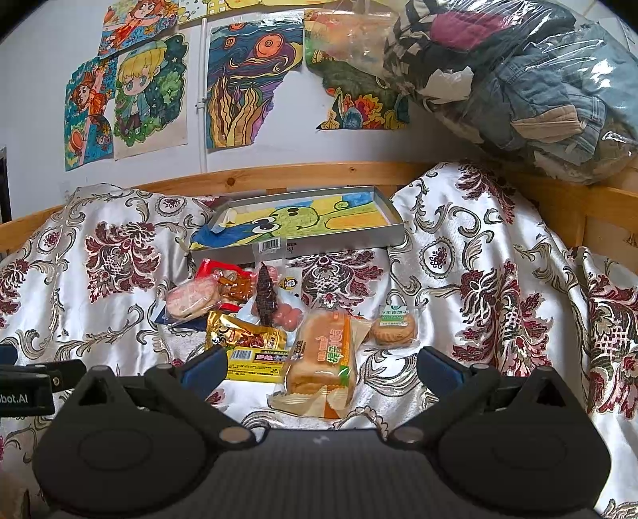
Q: How far away from the viewer does the spot at pixel x=366, y=371 sit? Reply in plain English.
A: Approximately 28 centimetres.
Q: camera-to-spot at pixel x=188, y=210 minus camera-to-spot at pixel x=455, y=343? Reply in plain English.
A: The gap is 26 centimetres.
Q: Does the spot at pixel x=414, y=160 fall at a range of less than 100 centimetres from the camera? Reply YES or NO.
A: YES.
